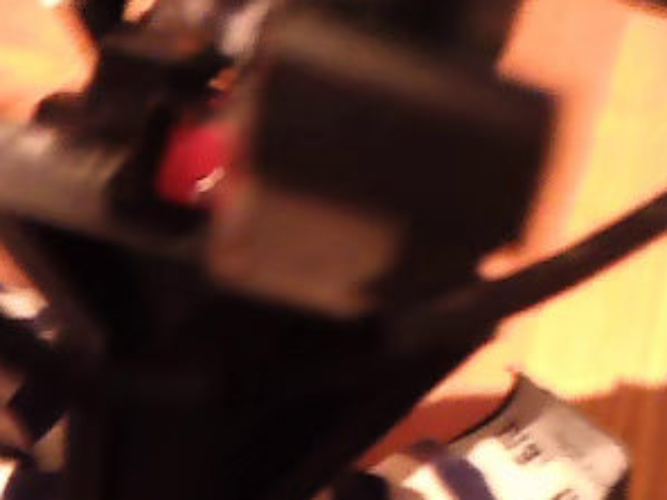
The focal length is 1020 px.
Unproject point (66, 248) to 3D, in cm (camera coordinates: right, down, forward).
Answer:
(-2.9, 0.0, 11.2)

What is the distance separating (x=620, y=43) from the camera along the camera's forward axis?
1.275 ft

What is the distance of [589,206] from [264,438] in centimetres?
23.5

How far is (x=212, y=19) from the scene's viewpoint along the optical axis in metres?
0.12

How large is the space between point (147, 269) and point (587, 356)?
0.692 ft

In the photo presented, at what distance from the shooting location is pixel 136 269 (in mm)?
118

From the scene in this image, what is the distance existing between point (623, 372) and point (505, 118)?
0.24 metres

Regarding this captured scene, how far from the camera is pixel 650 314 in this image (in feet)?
1.02

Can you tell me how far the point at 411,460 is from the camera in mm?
171

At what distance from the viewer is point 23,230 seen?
10.9 cm

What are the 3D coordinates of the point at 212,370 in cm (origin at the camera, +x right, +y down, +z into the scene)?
(-1.5, 1.5, 12.4)

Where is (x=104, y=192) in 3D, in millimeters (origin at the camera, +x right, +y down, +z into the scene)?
(-23, -6, 104)

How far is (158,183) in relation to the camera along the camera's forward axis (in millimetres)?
107

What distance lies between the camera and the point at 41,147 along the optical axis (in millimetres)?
108

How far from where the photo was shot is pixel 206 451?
12.9cm
